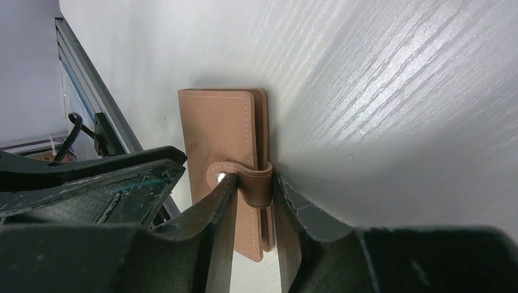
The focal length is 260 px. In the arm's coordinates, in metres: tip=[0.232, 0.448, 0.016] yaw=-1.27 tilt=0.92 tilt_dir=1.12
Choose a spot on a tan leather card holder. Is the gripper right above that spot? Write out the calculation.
Tan leather card holder: pixel (223, 114)
Where the gripper would land: (254, 177)
Offset right in the picture ≈ -0.019 m
Offset up in the picture ≈ 0.034 m
Picture right, in the arm's axes = (cos(yaw), sin(yaw)) = (cos(-1.27), sin(-1.27)) = (0.296, -0.955)
Picture up, in the arm's axes = (-sin(yaw), cos(yaw)) = (0.955, 0.296)
Move = offset right * picture right + offset up * picture up = -0.019 * (0.296, -0.955) + 0.034 * (0.955, 0.296) = (0.027, 0.028) m
Target = tip + move = (0.232, 0.448) + (0.027, 0.028) = (0.259, 0.476) m
Distance to move = sqrt(0.027^2 + 0.028^2) = 0.039 m
Lined up (within 0.02 m)? 0.039 >= 0.02, so no
